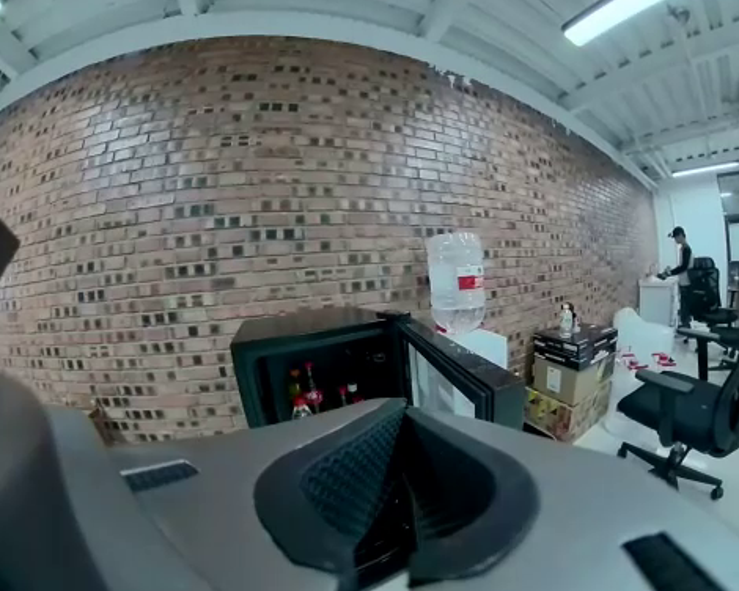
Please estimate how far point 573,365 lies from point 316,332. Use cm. 139.7 cm
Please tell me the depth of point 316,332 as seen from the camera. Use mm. It's roughly 496 mm from the lens.
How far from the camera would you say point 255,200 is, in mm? About 933 mm from the camera.
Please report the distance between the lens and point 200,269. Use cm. Roughly 89.8 cm.
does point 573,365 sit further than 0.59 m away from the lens yes
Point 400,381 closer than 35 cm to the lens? no
